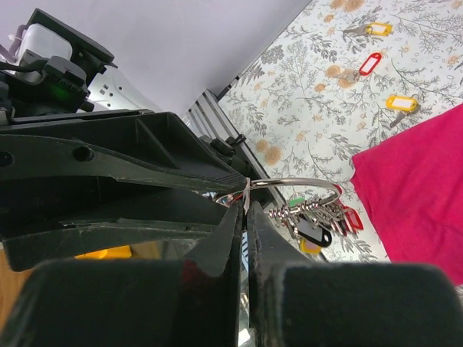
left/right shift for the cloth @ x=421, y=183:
right: 23.5 centimeters
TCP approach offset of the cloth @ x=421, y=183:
16.4 centimeters
